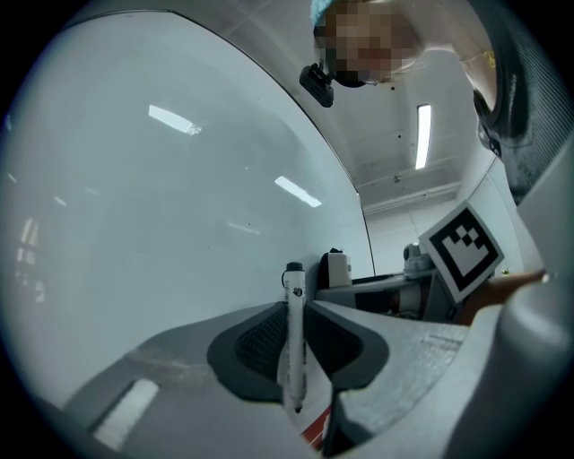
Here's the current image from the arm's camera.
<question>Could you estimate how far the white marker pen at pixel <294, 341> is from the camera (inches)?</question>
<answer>It's about 3.8 in away.</answer>
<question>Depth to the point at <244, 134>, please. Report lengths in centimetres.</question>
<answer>Roughly 13.7 cm from the viewpoint.</answer>
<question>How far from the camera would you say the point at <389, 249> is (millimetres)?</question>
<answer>The point at <389, 249> sits about 2519 mm away.</answer>
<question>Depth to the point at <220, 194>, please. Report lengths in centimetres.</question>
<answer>The camera is 10.3 cm from the point at <220, 194>.</answer>
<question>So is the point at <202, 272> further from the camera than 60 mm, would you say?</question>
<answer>Yep.</answer>
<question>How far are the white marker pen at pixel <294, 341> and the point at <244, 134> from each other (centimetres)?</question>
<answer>The distance is about 22.0 cm.</answer>
